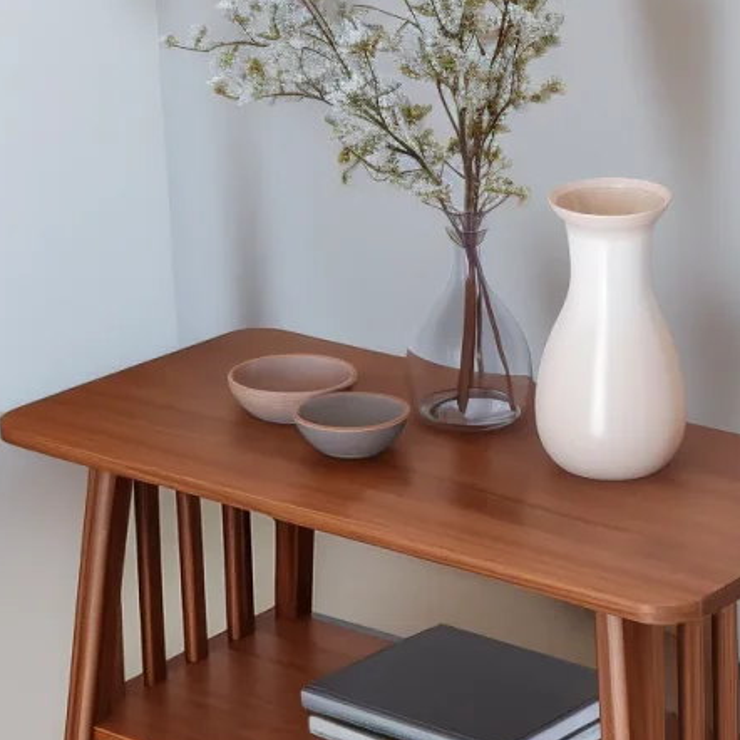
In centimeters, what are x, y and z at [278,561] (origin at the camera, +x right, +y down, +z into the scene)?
(-12, 26, 239)

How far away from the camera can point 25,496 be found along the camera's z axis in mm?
3502

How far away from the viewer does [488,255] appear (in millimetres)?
3000

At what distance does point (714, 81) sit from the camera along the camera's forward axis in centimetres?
250

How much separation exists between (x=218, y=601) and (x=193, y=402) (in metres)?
0.90

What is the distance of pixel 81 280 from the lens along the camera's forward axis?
154 inches

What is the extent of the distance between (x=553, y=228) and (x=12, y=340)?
1.47 m

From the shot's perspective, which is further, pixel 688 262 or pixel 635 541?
pixel 688 262

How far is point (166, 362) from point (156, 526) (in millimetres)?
241

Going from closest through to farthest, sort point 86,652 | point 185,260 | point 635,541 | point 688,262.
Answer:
point 635,541
point 86,652
point 688,262
point 185,260

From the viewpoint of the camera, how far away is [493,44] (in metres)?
2.15

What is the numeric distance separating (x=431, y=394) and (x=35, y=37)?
203cm

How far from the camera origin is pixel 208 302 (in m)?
3.90

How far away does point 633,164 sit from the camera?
8.72 ft

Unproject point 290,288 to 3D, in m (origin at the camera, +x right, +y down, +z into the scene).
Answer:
(-0.16, -0.16, 3.57)

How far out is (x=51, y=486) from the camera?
356cm

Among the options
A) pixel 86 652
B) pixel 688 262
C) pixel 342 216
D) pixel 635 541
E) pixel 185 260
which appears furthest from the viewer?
pixel 185 260

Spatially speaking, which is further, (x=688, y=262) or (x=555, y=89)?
(x=688, y=262)

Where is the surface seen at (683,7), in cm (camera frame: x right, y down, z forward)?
(44, -51, 252)

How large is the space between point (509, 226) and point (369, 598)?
667 mm

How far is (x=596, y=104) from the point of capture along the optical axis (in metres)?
2.70

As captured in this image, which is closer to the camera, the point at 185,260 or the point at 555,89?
the point at 555,89

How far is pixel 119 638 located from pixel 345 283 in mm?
1402
